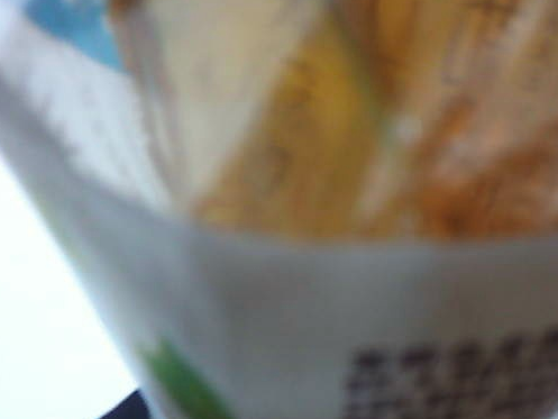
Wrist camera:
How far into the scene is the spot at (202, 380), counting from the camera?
about 3.8 inches
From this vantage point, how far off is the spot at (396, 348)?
about 4.1 inches
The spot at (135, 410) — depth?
about 3.4 inches
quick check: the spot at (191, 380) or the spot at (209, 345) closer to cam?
the spot at (191, 380)
